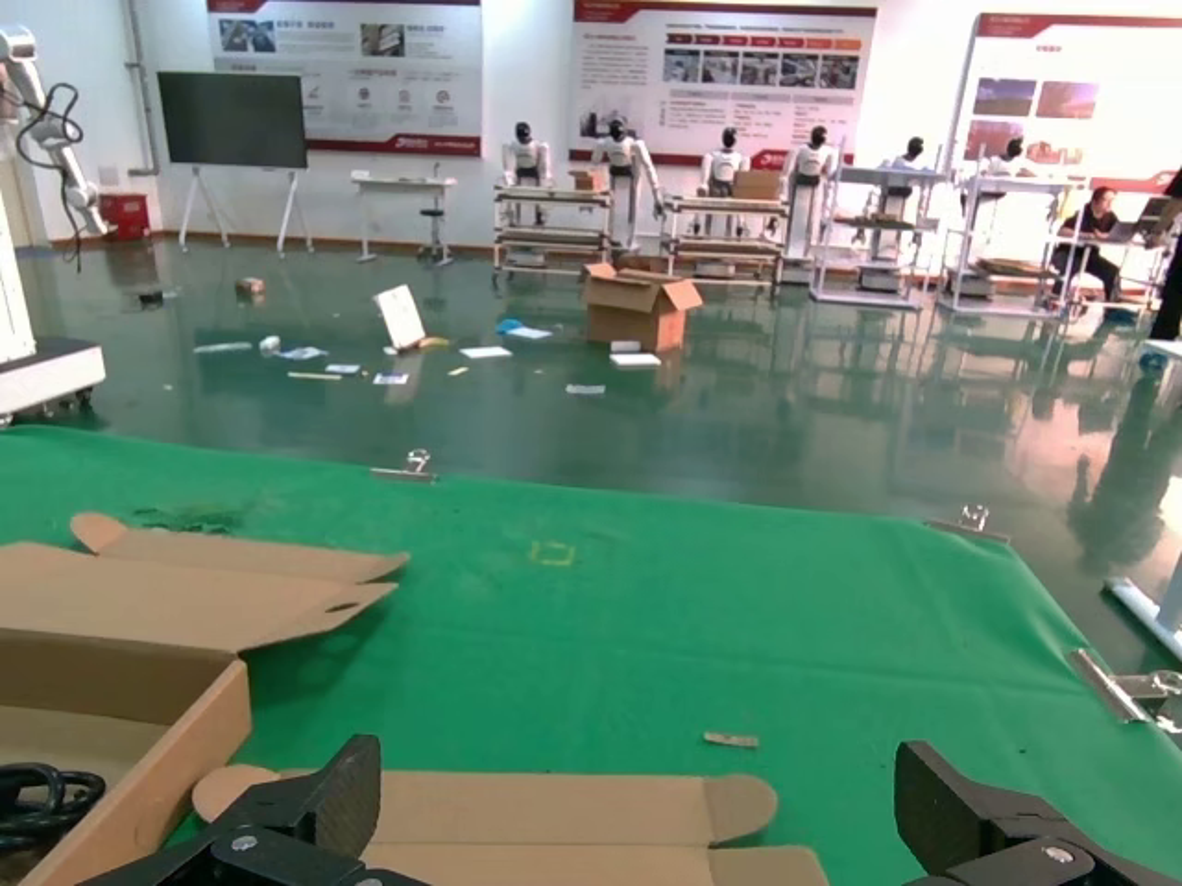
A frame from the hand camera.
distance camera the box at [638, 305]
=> ~4.211 m
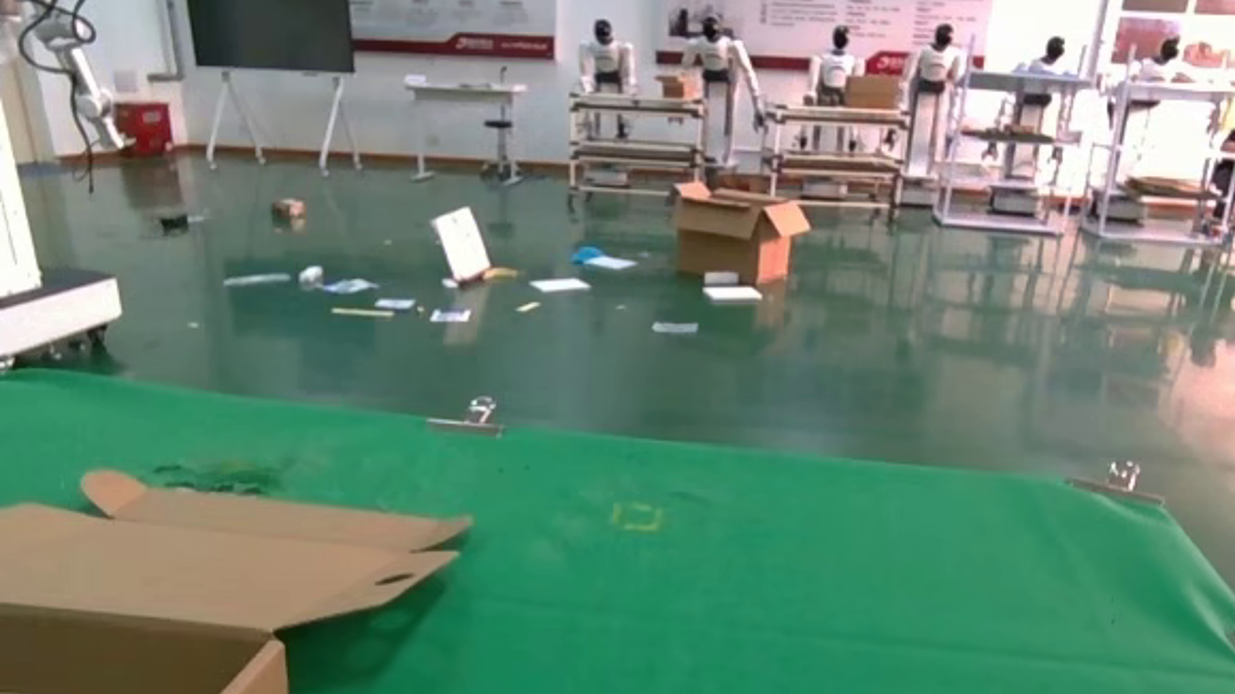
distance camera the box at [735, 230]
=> ~4.207 m
